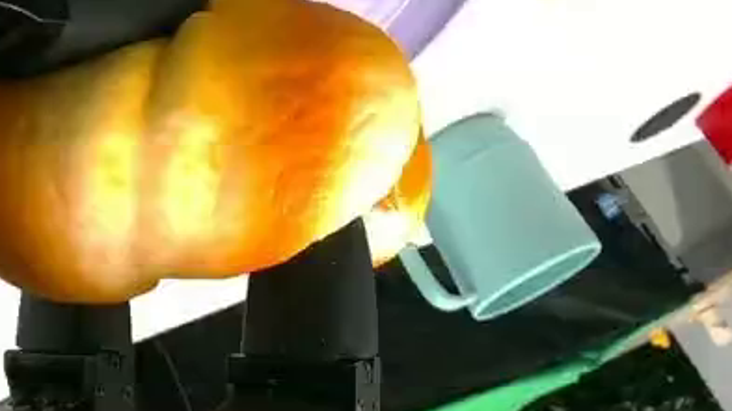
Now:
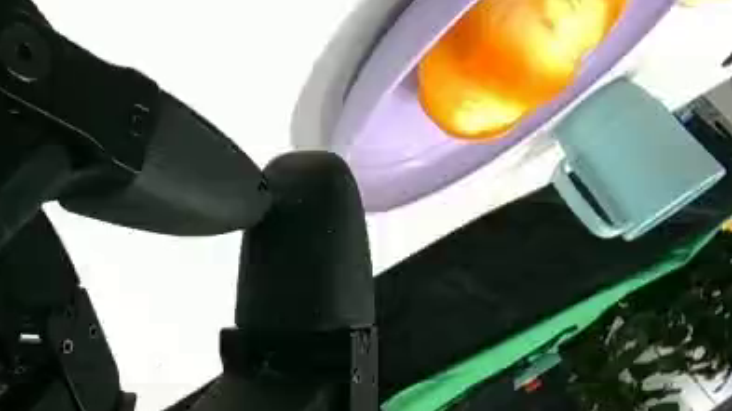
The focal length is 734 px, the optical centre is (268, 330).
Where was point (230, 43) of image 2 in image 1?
out of view
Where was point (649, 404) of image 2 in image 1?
out of view
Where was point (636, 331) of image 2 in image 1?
out of view
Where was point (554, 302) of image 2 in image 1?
[443, 392]
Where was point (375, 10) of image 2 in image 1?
out of view
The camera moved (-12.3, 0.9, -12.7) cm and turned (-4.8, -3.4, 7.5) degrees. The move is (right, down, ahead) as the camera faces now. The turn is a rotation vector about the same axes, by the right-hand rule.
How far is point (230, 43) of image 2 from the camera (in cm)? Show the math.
Match in image 1: out of view, so can't triangulate
Estimated depth ~ 22.8 cm
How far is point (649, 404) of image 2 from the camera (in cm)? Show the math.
Match in image 1: out of view, so can't triangulate
Estimated depth ~ 389.9 cm
